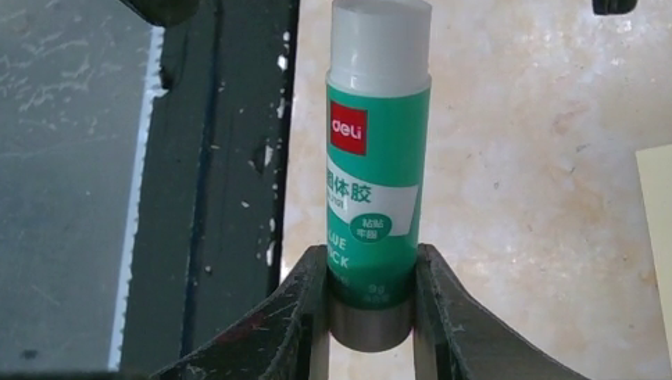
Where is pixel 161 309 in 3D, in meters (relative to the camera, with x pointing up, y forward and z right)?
(-0.078, 0.404, -0.112)

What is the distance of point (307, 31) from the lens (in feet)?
1.294

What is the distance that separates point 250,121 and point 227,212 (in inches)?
2.44

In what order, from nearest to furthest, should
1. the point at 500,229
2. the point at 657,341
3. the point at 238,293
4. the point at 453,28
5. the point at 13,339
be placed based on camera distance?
the point at 657,341 < the point at 500,229 < the point at 453,28 < the point at 238,293 < the point at 13,339

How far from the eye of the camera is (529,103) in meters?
0.305

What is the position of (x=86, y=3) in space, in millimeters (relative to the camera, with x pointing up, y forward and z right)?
(157, 521, -209)

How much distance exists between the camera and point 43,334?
1.514 feet

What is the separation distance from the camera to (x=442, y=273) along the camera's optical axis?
121 mm

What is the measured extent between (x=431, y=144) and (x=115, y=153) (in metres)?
0.251

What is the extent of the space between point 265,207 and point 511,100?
0.164 meters

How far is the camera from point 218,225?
39.8cm

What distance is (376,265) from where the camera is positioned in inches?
4.74

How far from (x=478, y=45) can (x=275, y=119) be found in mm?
139

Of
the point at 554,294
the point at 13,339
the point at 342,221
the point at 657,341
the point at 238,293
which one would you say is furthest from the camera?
the point at 13,339

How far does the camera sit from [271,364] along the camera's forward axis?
8.0 cm

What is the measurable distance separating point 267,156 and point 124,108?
144 mm

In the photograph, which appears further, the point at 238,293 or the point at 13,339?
the point at 13,339

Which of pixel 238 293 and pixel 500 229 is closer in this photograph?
pixel 500 229

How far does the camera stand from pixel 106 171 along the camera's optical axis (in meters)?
0.461

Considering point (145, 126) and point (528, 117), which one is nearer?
point (528, 117)

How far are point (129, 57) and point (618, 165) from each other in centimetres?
36.6

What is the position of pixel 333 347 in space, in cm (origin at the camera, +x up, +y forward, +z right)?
(-8.8, 33.7, -0.1)

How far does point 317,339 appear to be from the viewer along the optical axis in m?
0.105
